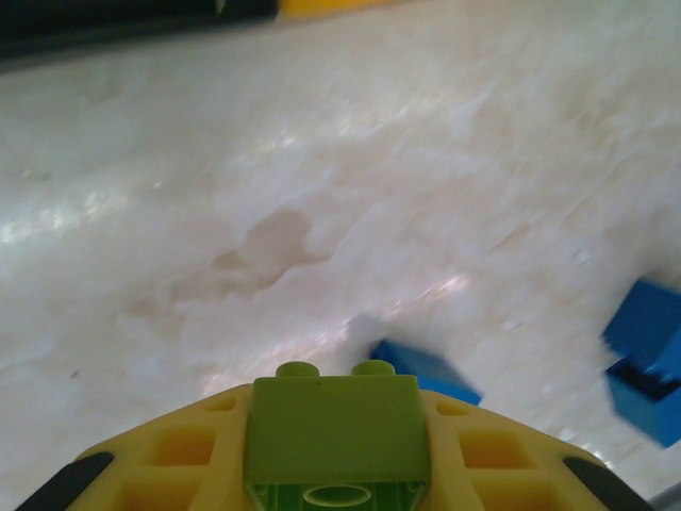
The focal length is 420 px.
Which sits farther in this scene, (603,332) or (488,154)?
(603,332)

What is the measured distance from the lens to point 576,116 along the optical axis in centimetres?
18.7

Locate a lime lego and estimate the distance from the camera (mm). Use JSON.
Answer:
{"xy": [336, 421], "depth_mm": 75}

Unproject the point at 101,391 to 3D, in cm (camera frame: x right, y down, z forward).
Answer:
(-9.1, 5.2, 16.3)

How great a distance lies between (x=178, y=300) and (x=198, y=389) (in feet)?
0.133

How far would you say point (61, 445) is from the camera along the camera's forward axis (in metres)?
0.165

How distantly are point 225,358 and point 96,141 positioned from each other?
0.309 feet

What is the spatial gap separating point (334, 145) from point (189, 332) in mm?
93

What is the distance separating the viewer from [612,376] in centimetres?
24.1

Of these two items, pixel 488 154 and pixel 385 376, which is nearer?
pixel 385 376

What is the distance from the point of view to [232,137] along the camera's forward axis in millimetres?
149

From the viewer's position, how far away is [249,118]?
0.489 ft

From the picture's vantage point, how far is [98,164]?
0.459 feet

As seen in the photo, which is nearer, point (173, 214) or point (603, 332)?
point (173, 214)

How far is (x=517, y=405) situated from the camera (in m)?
0.232

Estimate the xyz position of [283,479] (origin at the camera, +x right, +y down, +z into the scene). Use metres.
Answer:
(-0.007, 0.031, 0.058)

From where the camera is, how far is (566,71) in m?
0.179

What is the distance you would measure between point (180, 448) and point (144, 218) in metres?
0.103
